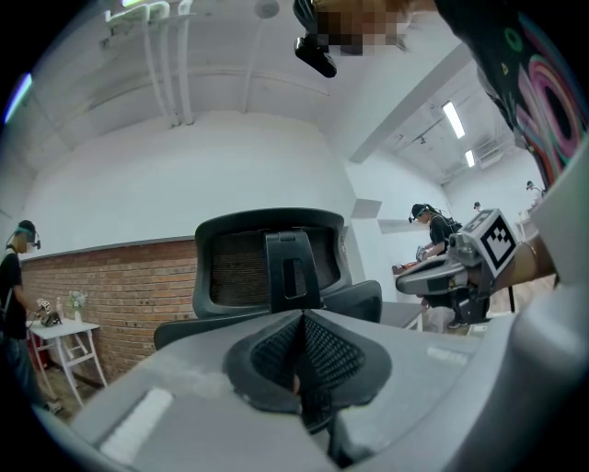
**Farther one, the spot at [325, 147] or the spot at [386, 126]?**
The spot at [325, 147]

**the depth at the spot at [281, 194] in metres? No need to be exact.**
1.2 metres

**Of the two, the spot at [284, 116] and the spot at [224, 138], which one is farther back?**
The spot at [284, 116]

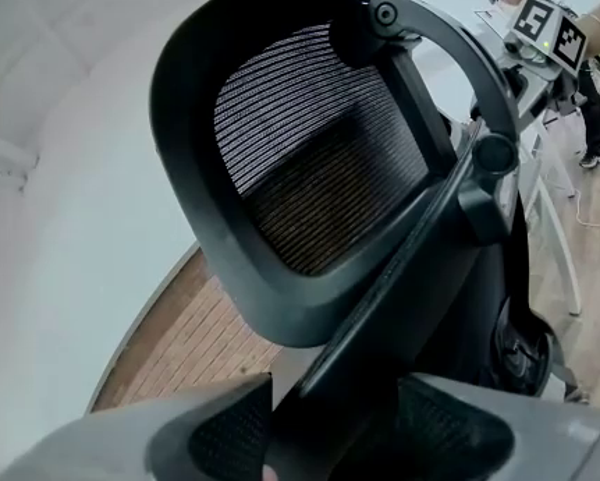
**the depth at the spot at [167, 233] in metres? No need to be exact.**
1.0 metres

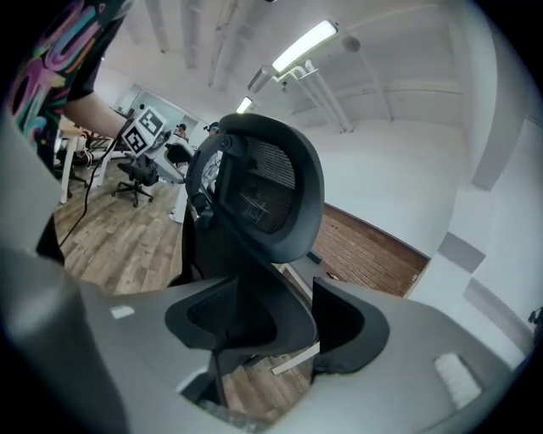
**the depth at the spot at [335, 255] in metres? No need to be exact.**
1.4 metres

